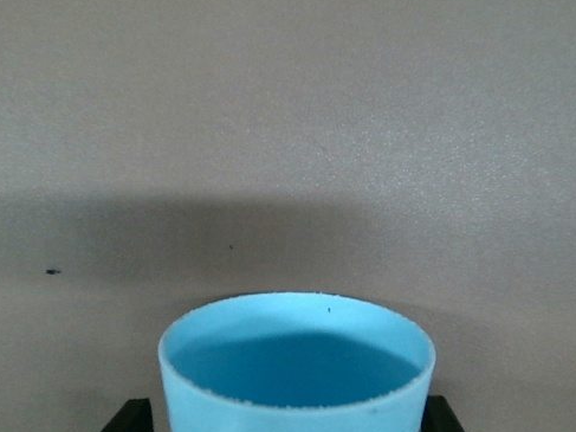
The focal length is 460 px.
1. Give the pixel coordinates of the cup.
(x=296, y=429)
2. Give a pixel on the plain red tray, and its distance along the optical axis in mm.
not visible
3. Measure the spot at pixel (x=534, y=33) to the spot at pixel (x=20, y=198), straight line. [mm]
179 millimetres
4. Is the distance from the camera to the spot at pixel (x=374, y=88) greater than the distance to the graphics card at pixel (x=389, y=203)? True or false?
not in frame
